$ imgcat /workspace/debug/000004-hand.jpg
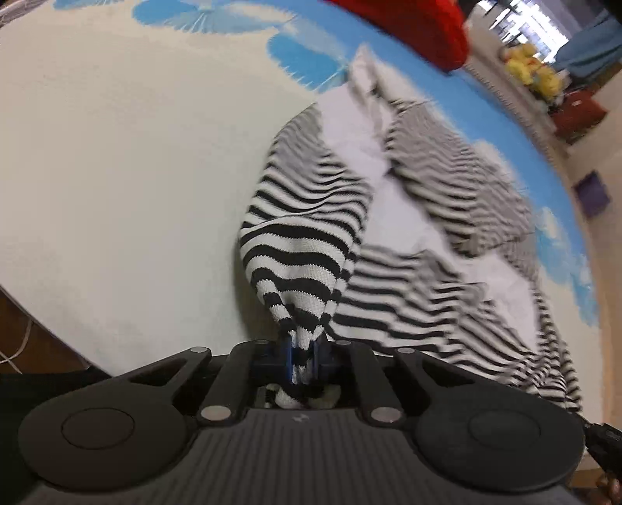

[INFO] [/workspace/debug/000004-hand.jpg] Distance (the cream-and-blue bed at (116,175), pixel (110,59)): 225 mm
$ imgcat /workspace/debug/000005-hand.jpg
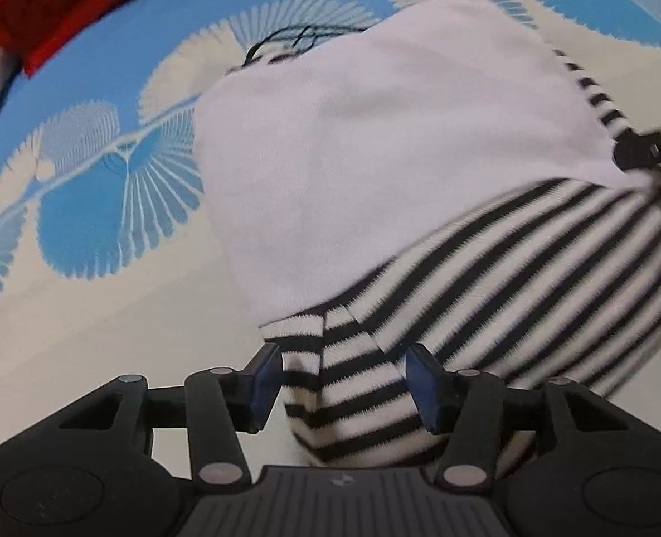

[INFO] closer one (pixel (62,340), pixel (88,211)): pixel (62,340)
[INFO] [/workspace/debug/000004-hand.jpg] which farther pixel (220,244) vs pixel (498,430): pixel (220,244)
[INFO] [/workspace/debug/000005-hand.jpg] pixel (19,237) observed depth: 372 mm
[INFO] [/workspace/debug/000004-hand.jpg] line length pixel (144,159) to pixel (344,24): 690 mm
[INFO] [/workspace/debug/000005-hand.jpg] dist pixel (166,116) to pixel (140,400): 362 mm
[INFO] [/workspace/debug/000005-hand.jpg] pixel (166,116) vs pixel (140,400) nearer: pixel (140,400)
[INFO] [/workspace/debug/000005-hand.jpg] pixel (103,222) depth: 337 mm
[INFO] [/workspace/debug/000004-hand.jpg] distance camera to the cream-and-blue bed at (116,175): 207 mm
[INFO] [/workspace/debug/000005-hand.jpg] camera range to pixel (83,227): 343 mm
